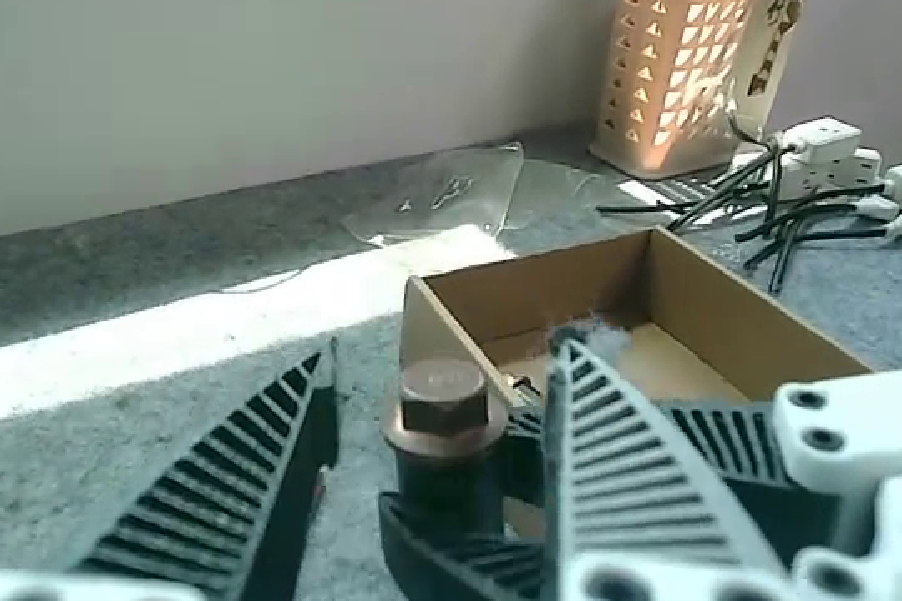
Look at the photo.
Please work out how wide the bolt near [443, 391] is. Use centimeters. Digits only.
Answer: 1.5
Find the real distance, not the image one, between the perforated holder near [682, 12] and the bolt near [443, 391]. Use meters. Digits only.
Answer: 0.484
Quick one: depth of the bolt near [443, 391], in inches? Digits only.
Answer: 5.0
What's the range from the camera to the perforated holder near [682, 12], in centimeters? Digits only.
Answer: 52.6
